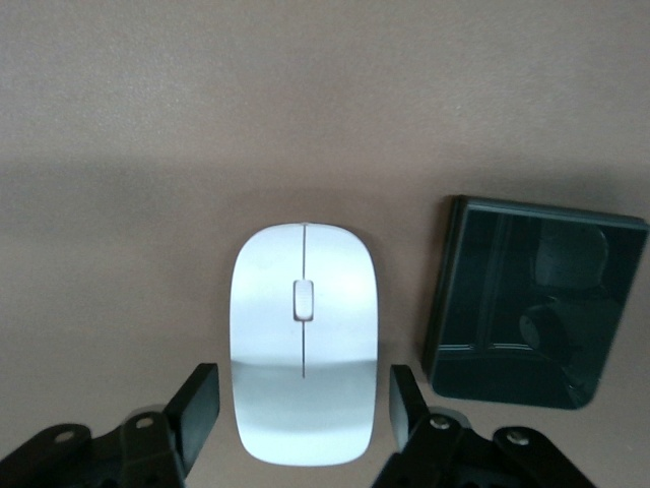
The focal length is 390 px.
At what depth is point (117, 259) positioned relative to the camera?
16.2cm

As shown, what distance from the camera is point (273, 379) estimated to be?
147 millimetres

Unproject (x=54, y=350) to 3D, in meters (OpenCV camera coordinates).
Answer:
(-0.121, 0.045, 0.172)

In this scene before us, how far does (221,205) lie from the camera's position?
157 mm

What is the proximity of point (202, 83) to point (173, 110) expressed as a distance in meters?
0.015

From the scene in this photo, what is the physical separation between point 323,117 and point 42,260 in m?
0.130

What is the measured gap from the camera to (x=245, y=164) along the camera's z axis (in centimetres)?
15.3

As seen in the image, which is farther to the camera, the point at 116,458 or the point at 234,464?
the point at 234,464

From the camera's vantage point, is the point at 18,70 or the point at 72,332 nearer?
the point at 18,70

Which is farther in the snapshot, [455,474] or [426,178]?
[426,178]

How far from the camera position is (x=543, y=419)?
181 mm

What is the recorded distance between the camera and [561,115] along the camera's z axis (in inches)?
5.83

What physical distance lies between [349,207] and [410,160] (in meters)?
0.030

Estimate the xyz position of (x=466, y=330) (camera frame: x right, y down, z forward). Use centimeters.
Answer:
(5.5, 3.3, 15.7)

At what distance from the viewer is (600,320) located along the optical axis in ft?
0.508

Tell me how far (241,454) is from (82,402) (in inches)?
3.01

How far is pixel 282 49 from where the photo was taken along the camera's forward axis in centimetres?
14.3
